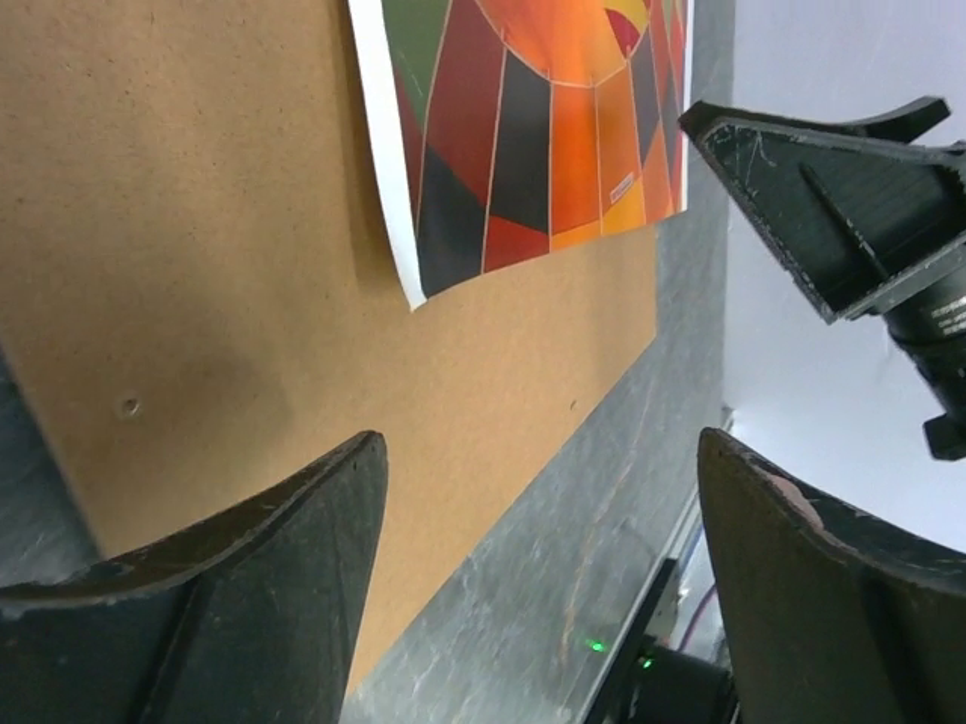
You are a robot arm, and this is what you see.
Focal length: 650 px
Q: Check whether the brown backing board at (135, 136) sits less than 2 inches away from the jaw tips. Reply YES or NO.
A: NO
